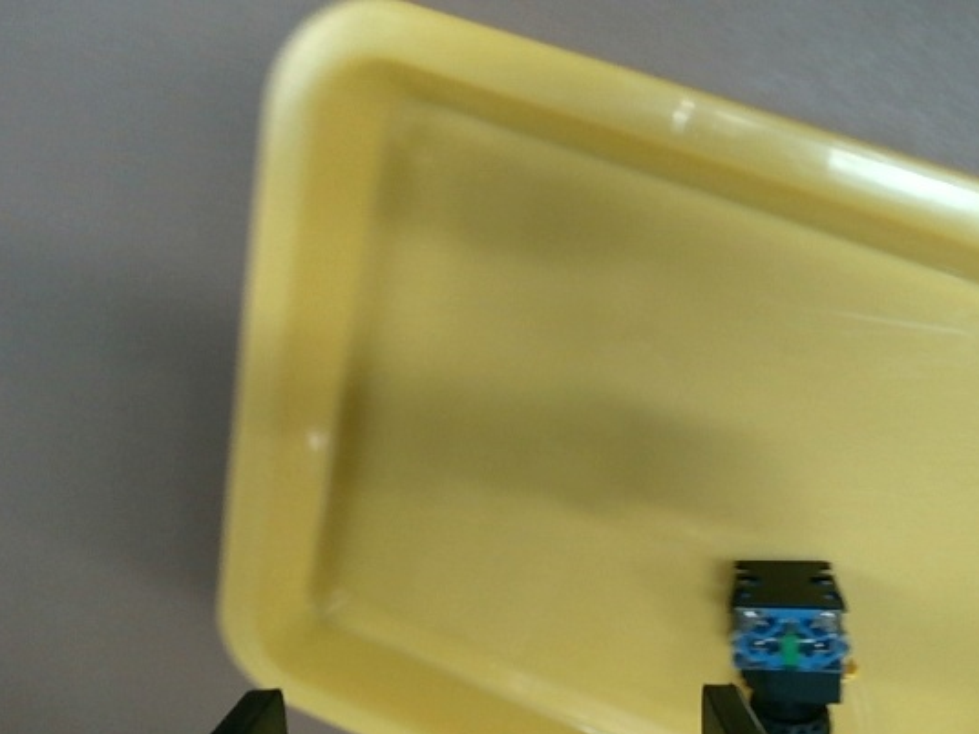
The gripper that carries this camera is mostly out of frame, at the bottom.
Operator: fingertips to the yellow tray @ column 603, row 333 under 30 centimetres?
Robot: yep
